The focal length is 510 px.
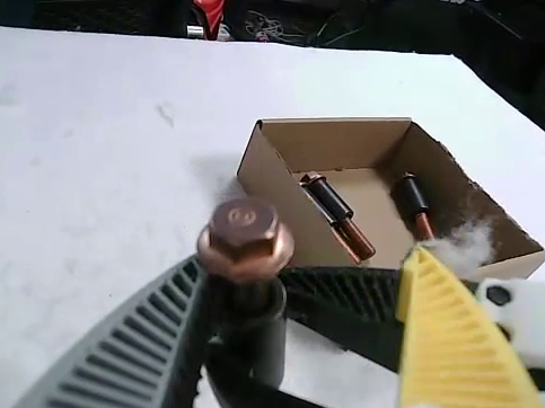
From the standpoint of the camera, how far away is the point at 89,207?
0.30 m

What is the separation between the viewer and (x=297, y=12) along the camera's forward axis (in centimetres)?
254.8

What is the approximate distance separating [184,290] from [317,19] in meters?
2.72

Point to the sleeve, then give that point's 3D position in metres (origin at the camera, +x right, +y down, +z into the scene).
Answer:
[256,342], at (-0.004, 0.033, 0.124)

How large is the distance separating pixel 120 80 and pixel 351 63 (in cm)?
28.2

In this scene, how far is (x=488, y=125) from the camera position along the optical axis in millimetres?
573

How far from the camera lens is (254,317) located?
0.395ft

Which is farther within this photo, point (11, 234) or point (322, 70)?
point (322, 70)

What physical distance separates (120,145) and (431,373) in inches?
11.92

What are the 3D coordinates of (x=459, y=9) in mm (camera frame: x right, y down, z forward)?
(622, -647, 1683)

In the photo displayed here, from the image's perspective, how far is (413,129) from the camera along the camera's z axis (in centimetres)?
41.3

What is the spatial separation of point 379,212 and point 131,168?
0.18 m

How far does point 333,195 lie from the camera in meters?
0.35

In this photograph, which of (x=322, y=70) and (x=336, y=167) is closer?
(x=336, y=167)

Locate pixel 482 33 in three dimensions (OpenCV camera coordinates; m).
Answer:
(0.667, -0.544, 1.618)

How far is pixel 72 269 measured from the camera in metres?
0.27

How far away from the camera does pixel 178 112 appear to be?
40.2cm
